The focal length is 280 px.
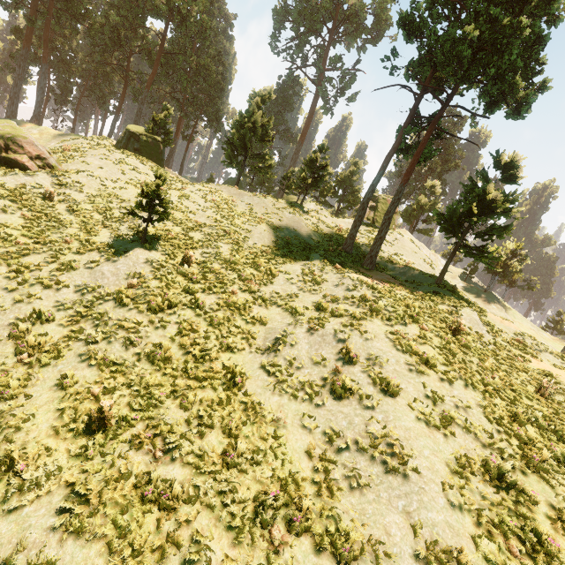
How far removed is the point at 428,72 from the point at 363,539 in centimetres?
2587

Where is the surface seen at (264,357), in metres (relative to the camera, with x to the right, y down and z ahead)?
(-0.64, 2.62, 9.91)

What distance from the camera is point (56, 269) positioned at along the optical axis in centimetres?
1179

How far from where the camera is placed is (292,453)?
711cm

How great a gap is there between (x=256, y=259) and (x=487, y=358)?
39.4 ft

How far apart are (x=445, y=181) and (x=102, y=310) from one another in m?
58.9

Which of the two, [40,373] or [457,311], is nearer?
[40,373]

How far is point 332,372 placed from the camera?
30.5ft

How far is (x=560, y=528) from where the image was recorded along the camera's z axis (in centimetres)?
634

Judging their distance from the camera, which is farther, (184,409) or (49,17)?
(49,17)

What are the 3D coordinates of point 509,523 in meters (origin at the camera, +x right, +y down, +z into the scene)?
(5.05, 5.36, 6.27)

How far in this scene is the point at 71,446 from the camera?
6.54 metres

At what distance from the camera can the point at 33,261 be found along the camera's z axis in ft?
39.3

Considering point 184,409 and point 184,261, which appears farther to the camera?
point 184,261

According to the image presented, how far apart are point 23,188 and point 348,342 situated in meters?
19.3

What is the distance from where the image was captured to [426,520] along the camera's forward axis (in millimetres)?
6055

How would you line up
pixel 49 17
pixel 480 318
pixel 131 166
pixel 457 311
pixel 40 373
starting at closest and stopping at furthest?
pixel 40 373 → pixel 457 311 → pixel 480 318 → pixel 131 166 → pixel 49 17

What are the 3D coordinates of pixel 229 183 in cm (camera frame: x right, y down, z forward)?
(-1026, -1939, 5516)

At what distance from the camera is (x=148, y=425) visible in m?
7.20

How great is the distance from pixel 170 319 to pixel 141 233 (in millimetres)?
6298

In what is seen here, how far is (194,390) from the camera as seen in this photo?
8.34 meters

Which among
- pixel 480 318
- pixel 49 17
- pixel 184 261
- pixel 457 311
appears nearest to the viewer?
pixel 184 261

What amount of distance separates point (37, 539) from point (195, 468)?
2745mm
